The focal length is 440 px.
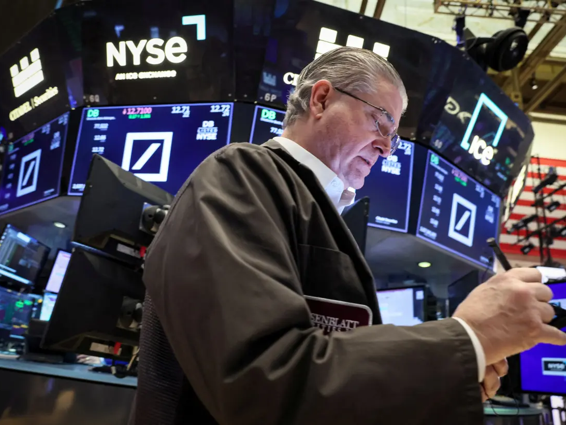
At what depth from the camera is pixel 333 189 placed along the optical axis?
48.6 inches

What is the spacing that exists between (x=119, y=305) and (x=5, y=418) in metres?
0.77

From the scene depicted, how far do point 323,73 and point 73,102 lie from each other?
323 centimetres

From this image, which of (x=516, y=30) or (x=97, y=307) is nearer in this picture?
(x=97, y=307)

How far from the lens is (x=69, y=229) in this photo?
16.0 ft

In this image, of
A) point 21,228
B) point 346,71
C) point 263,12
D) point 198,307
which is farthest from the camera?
point 21,228

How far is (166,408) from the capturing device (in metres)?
0.73

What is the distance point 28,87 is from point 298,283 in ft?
14.3

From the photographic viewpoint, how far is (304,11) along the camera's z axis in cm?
335

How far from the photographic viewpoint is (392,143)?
5.07 feet

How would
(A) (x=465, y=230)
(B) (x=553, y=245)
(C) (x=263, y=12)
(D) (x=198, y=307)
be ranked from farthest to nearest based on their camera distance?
(B) (x=553, y=245) → (A) (x=465, y=230) → (C) (x=263, y=12) → (D) (x=198, y=307)

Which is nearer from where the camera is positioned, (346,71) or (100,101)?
(346,71)

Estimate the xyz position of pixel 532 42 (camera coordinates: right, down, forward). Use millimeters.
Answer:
(4515, -3068, 7927)

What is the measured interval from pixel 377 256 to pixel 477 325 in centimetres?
390

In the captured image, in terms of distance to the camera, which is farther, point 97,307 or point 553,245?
point 553,245

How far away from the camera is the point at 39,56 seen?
12.9ft

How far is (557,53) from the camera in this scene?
836cm

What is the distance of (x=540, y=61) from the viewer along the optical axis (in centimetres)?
751

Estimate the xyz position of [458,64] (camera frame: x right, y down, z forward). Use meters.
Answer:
(1.50, -1.26, 3.74)

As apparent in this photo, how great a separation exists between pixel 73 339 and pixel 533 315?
4.81 feet

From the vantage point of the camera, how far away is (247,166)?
81 centimetres

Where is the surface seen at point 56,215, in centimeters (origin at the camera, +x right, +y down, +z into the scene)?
(-222, 3, 434)

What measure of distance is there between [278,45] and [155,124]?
1.16 metres
